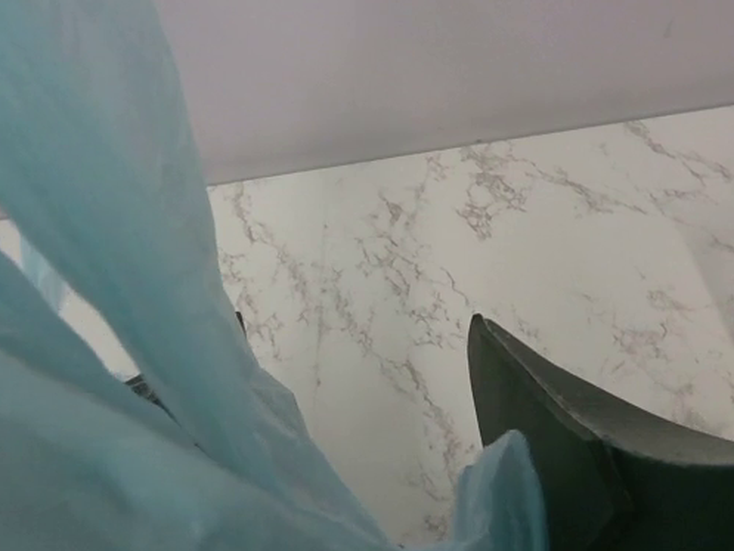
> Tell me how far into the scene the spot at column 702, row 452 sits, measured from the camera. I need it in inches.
2.7
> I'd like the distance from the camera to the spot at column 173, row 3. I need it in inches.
20.2
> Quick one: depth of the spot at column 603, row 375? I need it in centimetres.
42.0
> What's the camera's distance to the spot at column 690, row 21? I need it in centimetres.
53.0
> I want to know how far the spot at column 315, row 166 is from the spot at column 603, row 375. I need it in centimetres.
37.6
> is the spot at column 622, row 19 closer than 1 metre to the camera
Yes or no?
Yes
